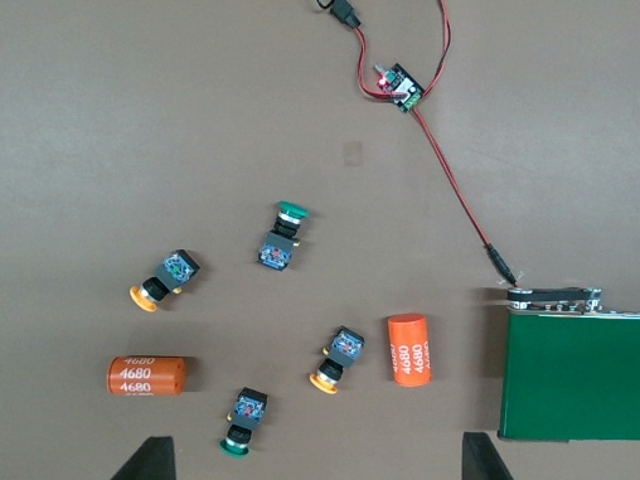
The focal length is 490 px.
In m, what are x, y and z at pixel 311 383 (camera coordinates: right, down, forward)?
(-0.010, 0.185, 0.623)

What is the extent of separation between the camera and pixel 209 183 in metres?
0.606

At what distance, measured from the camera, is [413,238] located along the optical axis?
0.603m

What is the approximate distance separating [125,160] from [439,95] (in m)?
0.386

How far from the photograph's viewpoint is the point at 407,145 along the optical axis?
593 millimetres

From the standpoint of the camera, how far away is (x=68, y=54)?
0.599m

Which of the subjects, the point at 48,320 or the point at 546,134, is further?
the point at 48,320

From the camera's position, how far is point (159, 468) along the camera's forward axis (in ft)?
0.454

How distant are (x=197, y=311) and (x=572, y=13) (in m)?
0.585

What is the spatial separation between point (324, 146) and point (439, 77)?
160mm

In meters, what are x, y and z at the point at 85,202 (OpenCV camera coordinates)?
(-0.285, -0.045, 0.613)

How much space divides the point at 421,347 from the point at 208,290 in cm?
27.1

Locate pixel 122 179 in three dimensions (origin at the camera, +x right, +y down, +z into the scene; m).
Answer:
(-0.238, -0.073, 0.609)

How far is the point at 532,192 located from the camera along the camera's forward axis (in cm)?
59.1

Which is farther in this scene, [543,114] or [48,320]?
[48,320]

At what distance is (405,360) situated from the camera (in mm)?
572

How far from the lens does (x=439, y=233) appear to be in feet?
1.971

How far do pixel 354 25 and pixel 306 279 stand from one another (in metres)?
0.307

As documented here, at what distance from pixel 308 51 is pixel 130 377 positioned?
0.442 meters

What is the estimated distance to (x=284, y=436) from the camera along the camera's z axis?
2.064 ft
